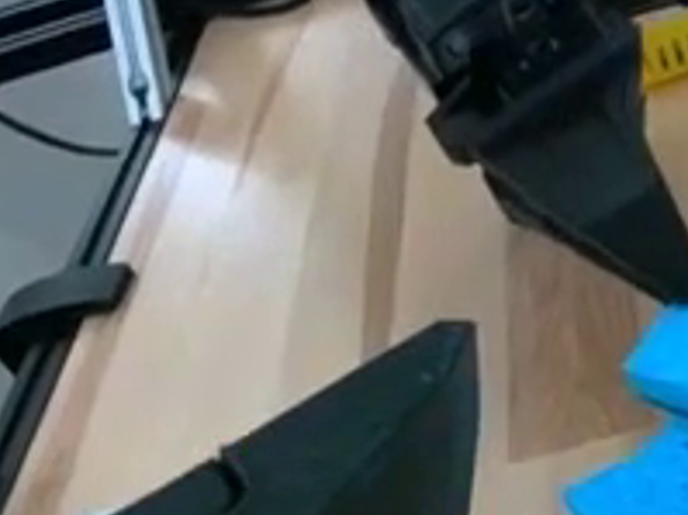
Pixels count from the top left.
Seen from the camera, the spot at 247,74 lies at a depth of 637 mm.
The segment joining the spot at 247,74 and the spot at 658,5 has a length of 310 mm.
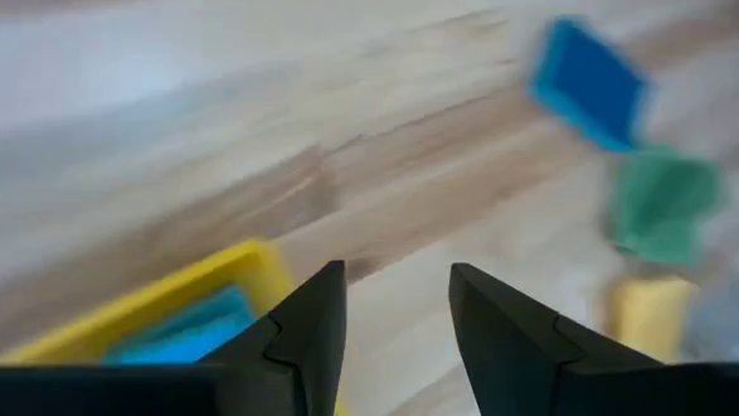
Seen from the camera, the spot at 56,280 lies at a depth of 176 mm.
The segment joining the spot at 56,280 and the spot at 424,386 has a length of 212 mm.
